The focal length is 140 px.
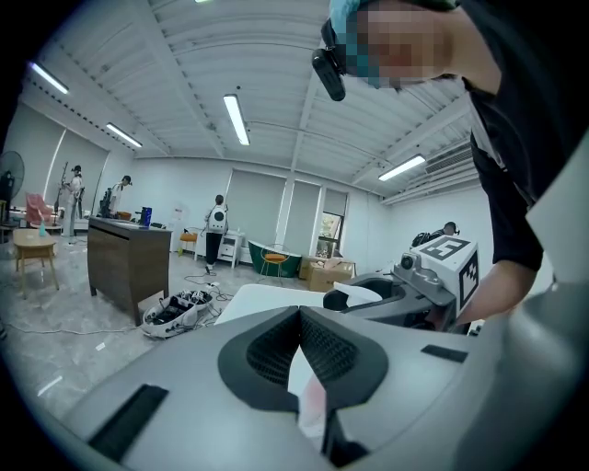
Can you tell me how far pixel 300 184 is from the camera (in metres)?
3.865

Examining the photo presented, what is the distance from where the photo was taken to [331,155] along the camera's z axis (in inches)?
113.95

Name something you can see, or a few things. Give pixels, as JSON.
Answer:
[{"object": "dark counter", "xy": [129, 262]}]

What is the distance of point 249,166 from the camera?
3.610 meters

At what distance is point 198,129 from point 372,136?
11.969 feet

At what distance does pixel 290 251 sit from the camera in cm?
378.5

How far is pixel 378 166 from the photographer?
2323 millimetres

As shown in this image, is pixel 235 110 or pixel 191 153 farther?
pixel 191 153

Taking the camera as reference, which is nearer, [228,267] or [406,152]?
[406,152]

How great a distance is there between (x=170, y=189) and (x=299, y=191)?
3860 mm

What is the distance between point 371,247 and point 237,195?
13.694 ft

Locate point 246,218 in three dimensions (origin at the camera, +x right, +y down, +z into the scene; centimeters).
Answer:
(-132.8, -45.2, 361.8)

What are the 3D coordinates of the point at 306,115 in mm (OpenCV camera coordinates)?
(165, -1867, 1764)

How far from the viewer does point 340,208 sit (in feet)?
13.246

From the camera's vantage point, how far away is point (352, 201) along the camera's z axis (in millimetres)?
3892

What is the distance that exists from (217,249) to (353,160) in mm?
3712

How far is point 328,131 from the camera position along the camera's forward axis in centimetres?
217.9

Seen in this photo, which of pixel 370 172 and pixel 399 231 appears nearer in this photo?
pixel 370 172
